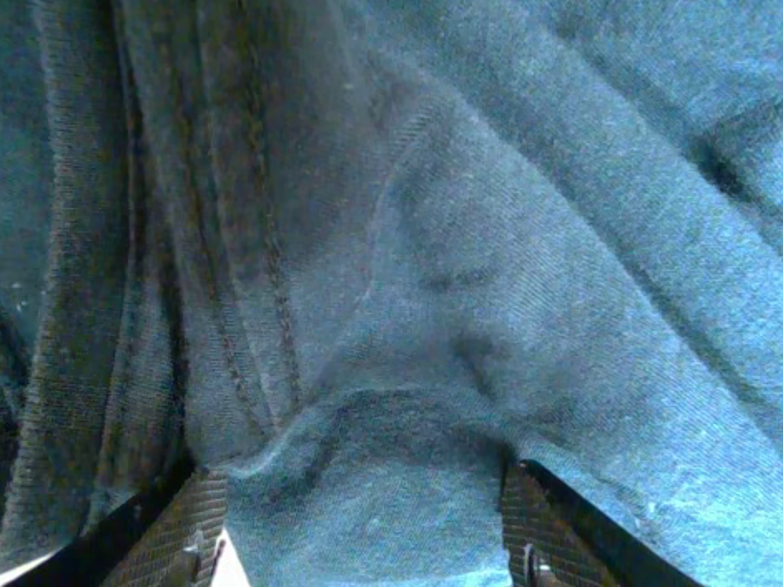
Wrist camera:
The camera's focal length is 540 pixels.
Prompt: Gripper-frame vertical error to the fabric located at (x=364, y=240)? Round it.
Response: up: 4 cm

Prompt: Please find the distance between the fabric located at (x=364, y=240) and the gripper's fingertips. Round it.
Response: 4 cm

